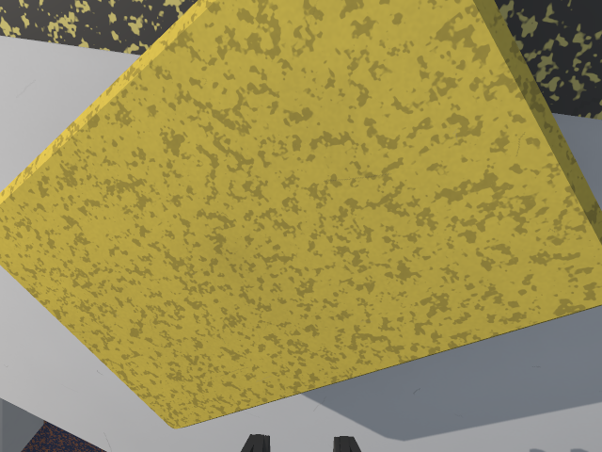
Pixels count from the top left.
the point at (96, 363) to the sponge seen at (305, 201) straight line: 13 centimetres
farther from camera (the point at (11, 41) vs the sponge seen at (305, 201)): the point at (11, 41)
sensor-to-point at (187, 390) distance: 11 centimetres
the point at (578, 363) camera range: 12 centimetres
viewer distance to the point at (96, 363): 17 centimetres
estimated depth of the point at (41, 90): 11 centimetres
